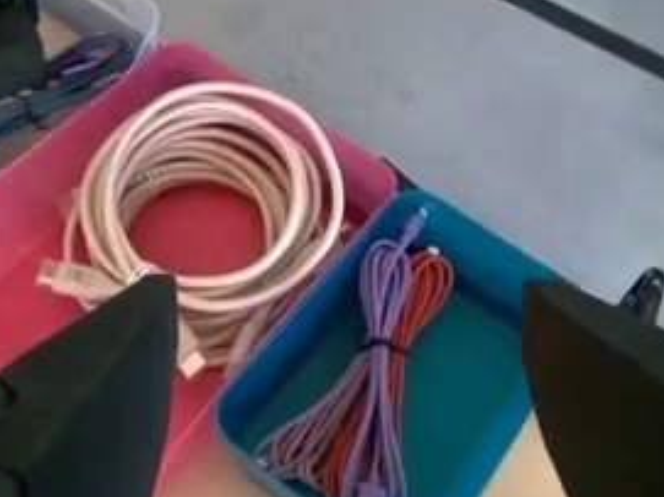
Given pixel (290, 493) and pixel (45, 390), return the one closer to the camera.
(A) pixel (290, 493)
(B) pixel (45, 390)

(B) pixel (45, 390)

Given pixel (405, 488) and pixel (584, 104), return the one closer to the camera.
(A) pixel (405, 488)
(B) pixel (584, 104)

(A) pixel (405, 488)

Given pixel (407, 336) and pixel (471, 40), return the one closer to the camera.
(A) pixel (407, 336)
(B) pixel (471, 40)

(A) pixel (407, 336)

